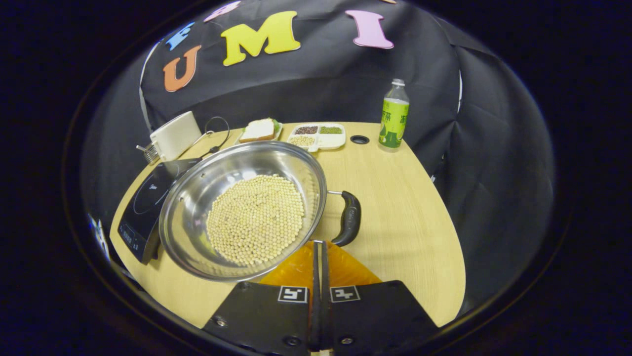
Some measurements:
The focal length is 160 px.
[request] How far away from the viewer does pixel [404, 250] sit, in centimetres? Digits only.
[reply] 19.3
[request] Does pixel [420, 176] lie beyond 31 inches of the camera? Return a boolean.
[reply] False
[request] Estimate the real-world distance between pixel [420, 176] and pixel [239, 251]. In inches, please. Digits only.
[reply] 15.4
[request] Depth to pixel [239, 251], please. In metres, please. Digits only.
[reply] 0.194
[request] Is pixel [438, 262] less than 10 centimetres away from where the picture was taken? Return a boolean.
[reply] False
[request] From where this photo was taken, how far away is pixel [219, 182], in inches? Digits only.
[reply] 11.4
